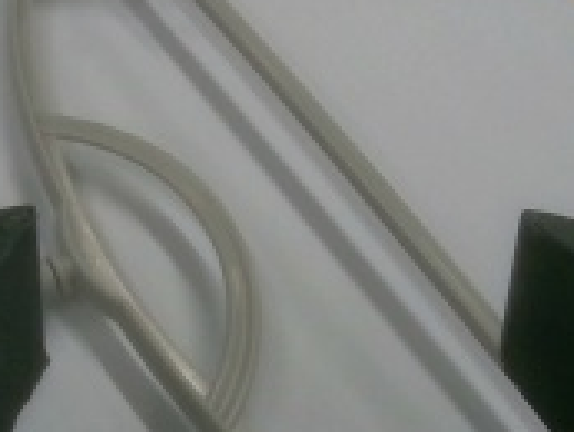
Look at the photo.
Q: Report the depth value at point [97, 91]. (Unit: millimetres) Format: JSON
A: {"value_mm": 270}
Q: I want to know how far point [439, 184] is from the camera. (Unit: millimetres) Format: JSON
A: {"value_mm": 293}
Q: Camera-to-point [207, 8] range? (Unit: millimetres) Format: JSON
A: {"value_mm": 318}
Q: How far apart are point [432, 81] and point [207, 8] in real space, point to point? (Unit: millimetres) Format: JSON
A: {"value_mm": 109}
